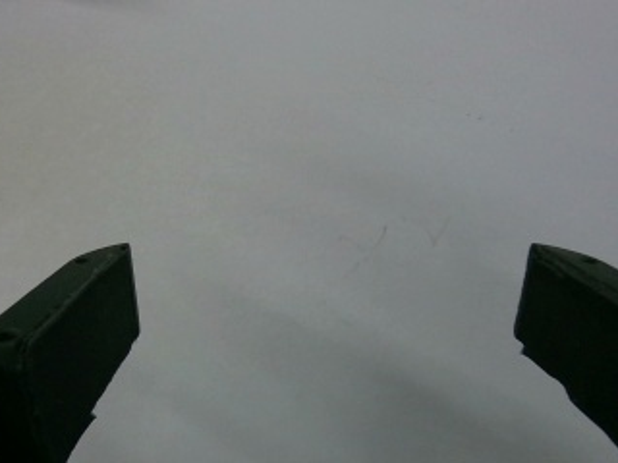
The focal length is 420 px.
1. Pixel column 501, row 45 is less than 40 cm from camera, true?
Yes.
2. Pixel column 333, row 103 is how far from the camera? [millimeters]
199 mm.
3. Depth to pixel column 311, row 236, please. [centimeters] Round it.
16 cm.
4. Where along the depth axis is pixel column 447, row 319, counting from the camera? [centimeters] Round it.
14 cm.
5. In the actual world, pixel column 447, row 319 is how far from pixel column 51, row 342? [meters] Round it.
0.12 m.
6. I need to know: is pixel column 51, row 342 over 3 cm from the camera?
Yes.
